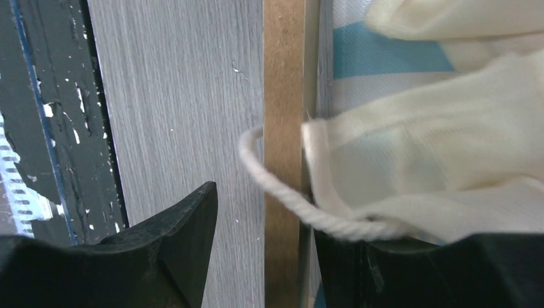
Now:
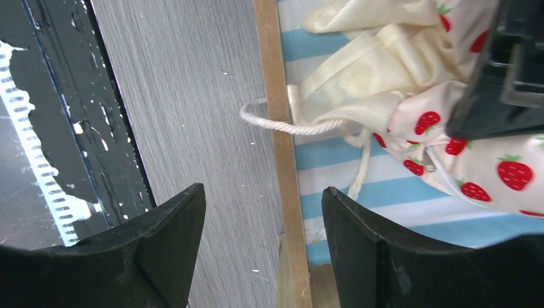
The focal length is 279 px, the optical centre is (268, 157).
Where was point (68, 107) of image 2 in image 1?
[38, 82]
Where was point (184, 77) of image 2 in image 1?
[181, 67]
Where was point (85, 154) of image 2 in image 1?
[53, 143]
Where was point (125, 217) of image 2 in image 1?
[91, 227]
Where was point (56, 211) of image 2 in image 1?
[14, 203]
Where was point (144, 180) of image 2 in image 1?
[117, 188]
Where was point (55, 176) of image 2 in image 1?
[16, 163]
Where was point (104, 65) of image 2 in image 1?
[85, 36]
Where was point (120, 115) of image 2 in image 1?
[98, 103]
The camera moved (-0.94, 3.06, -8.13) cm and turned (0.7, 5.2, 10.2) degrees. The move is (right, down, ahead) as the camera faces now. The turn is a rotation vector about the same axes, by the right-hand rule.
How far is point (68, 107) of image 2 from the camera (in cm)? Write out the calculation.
Same point in image 1: (38, 82)
Lens distortion: small
Corrected for the turn = (38, 82) rotated by (-0.7, -5.2, -10.2) degrees = (-18, 127)
Disparity in x = -18 - 68 = -86 px
Pixels from centre = -18 - 268 = -286 px
Depth = (focal length × move right - pixels from centre × move ahead) / disparity = (279 × (-0.94) - (-286) × (-8.13)) / (-86) = (-262.26 - 2325.18) / (-86) = -2587.44 / (-86) = 30.1 cm
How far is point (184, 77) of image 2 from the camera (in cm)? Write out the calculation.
Same point in image 1: (181, 67)
Lens distortion: small
Corrected for the turn = (181, 67) rotated by (-0.7, -5.2, -10.2) degrees = (138, 87)
Disparity in x = 138 - 184 = -46 px
Pixels from centre = 138 - 268 = -130 px
Depth = (focal length × move right - pixels from centre × move ahead) / disparity = (279 × (-0.94) - (-130) × (-8.13)) / (-46) = (-262.26 - 1056.9) / (-46) = -1319.16 / (-46) = 28.7 cm
